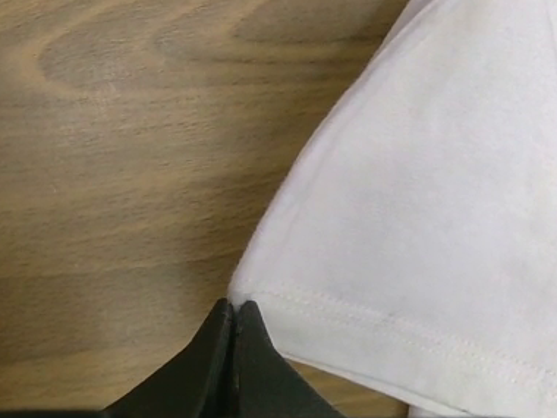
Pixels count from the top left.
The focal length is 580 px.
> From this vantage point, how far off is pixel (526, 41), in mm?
166
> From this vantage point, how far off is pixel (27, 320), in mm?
181
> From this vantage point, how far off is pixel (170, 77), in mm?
168
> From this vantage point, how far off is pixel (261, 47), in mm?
167
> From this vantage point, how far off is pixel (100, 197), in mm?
174
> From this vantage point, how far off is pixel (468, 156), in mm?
172
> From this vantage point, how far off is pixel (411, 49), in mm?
164
